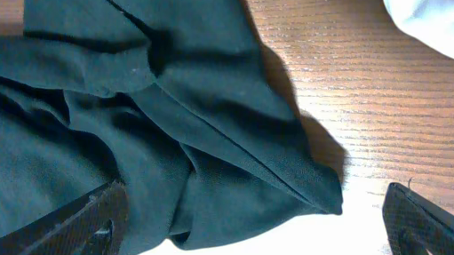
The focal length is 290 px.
Should you shift left or right to be lined up with the cloth at pixel 125,96?
left
Suppose you drive the end effector forward by 8.6 centimetres. Would you still come up short of the cloth at pixel 125,96? Reply YES or NO.
YES
